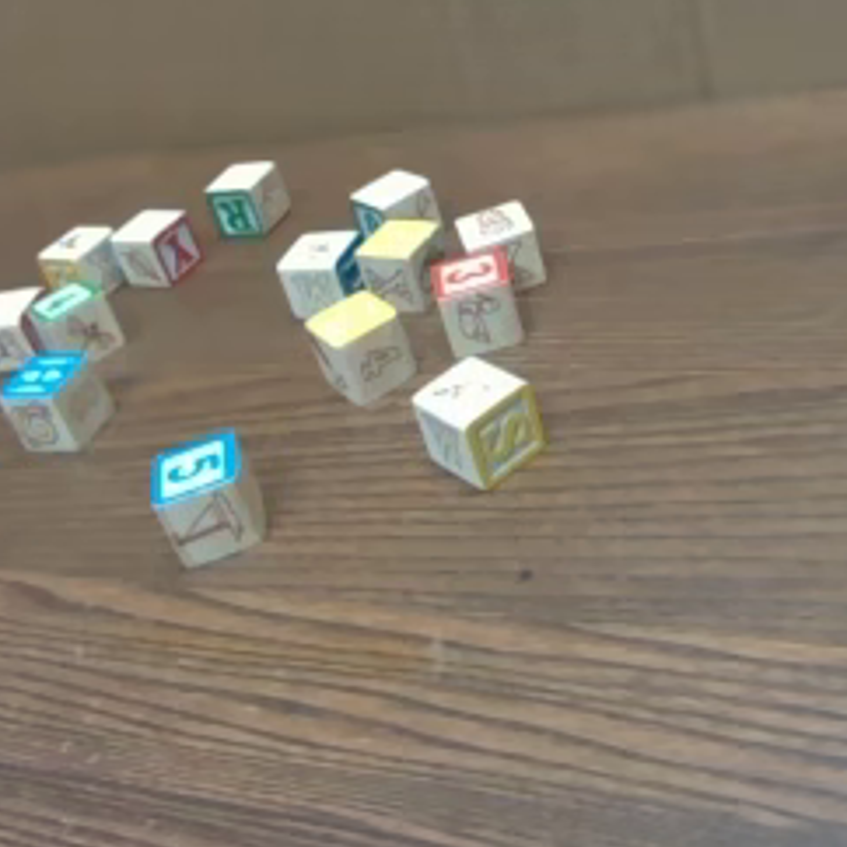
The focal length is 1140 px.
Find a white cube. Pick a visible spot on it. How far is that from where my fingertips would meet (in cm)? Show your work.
Where the fingertips would meet: at (502, 727), depth: about 9.5 cm
White cube: at (470, 404), depth: about 39.0 cm
Ahead = object depth - fingertip depth = 39.0 - 9.5 = 29.5 cm
Right of the fingertips: about -1.1 cm
Down from the fingertips: about -0.3 cm
Straight-line distance = sqrt(ahead^2 + right^2 + down^2) = sqrt(29.5^2 + (-1.1)^2 + (-0.3)^2) = 29.5 cm
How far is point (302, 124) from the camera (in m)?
0.747
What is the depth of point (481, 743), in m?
0.309
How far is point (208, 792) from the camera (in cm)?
31.7
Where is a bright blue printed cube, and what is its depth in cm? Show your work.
Pixel: (50, 390)
Edge pixels: (14, 430), (101, 376)
Size in pixels = sqrt((101 - 14)^2 + (430 - 376)^2) = 102 px
Actual size: about 4.1 cm
Depth = focal length * actual size / size in pixels = 1140 * 4.1 / 102 = 45.8 cm
